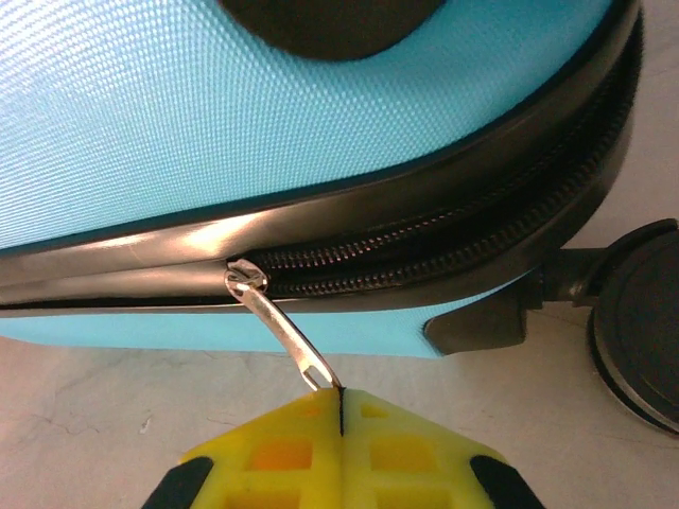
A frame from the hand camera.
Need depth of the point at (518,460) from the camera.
5.8 in
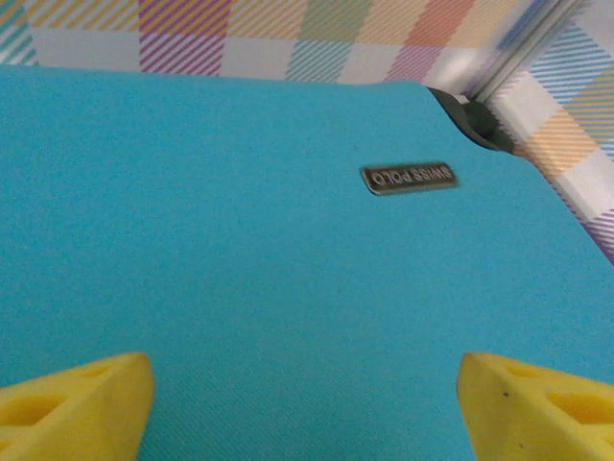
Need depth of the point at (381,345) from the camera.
5.3 in
